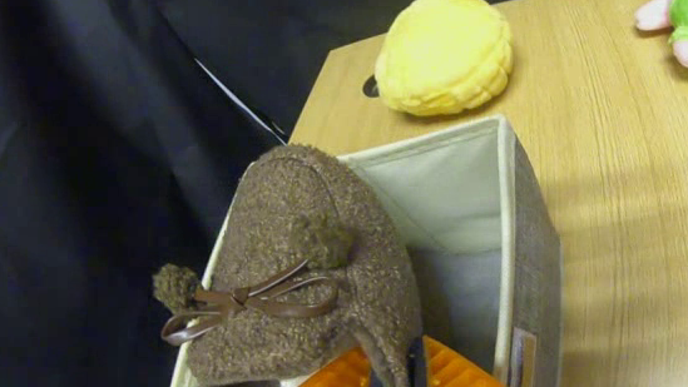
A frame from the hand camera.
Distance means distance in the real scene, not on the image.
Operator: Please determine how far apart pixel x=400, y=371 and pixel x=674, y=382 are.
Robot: Close to 23.3 cm.
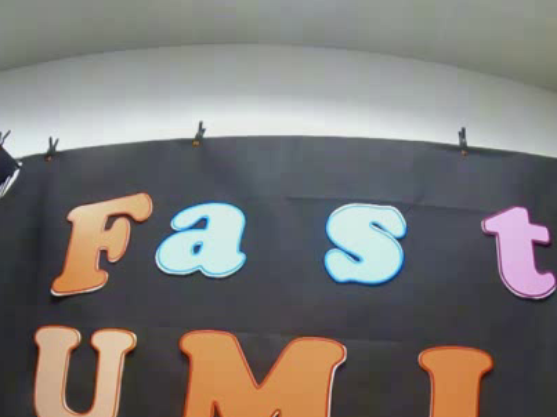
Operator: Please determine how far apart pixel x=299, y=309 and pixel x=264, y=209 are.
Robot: Close to 34.3 cm.
